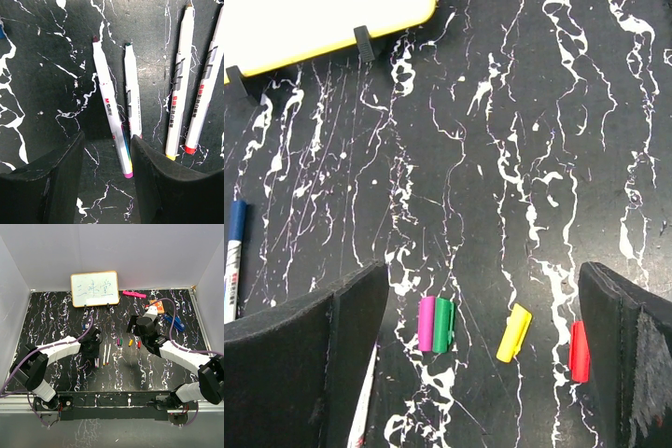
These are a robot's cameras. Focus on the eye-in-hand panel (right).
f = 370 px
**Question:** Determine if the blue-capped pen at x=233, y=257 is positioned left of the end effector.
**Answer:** yep

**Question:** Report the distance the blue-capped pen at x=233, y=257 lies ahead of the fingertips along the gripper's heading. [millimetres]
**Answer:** ~123 millimetres

